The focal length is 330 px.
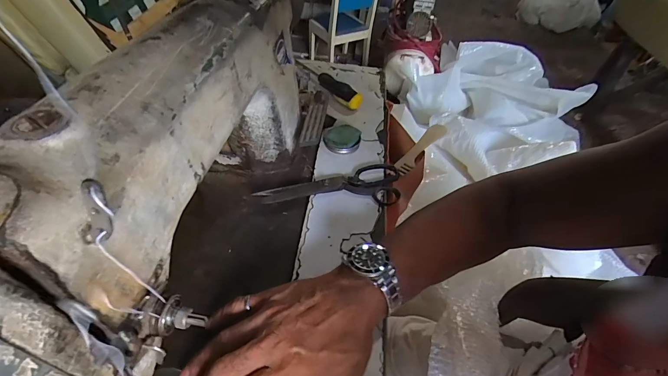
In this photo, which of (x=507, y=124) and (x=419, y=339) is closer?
(x=419, y=339)

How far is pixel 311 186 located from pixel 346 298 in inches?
6.90

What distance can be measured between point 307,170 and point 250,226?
0.388ft

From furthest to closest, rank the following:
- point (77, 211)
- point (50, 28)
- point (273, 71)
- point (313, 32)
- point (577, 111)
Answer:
point (313, 32) → point (577, 111) → point (50, 28) → point (273, 71) → point (77, 211)

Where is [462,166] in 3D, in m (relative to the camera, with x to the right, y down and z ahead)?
(0.421, -0.072, 1.075)

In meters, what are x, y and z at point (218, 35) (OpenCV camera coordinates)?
(-0.087, -0.114, 0.246)

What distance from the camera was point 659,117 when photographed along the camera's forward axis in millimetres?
1748

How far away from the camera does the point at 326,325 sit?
26.5cm

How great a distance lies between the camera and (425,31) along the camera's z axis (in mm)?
1610

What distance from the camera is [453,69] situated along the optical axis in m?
1.531

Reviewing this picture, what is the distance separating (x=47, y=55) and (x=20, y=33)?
0.076 metres

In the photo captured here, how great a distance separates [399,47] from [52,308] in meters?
1.714

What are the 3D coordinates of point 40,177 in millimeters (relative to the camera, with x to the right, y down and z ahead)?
(-112, -4, 126)

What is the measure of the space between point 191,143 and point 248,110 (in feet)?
0.571

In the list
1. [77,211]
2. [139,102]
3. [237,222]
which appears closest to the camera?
[77,211]

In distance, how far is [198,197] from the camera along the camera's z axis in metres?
0.420

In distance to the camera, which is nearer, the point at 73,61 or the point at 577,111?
the point at 73,61

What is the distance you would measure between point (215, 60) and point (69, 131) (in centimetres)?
11.4

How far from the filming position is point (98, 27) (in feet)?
3.369

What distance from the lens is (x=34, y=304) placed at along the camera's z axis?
0.370 feet

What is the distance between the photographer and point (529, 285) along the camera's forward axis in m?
0.474

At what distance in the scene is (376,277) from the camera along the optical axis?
0.945 ft

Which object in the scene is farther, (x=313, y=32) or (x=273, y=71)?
(x=313, y=32)
